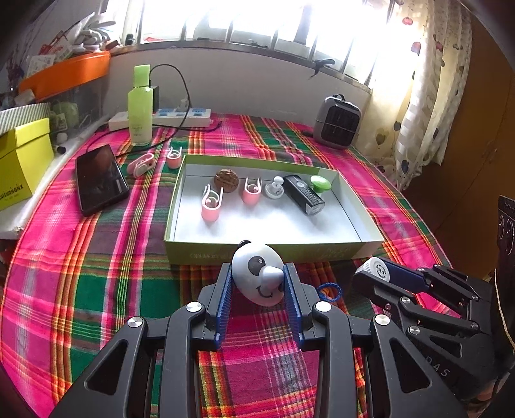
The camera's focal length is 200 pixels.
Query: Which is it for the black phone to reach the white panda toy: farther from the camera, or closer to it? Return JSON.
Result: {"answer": "closer"}
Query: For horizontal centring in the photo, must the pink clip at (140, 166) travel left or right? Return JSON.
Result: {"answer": "right"}
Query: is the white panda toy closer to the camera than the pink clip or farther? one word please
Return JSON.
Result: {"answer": "closer"}
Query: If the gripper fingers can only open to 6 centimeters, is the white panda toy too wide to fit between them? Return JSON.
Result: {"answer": false}
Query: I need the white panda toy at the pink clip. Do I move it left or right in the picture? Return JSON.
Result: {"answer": "left"}
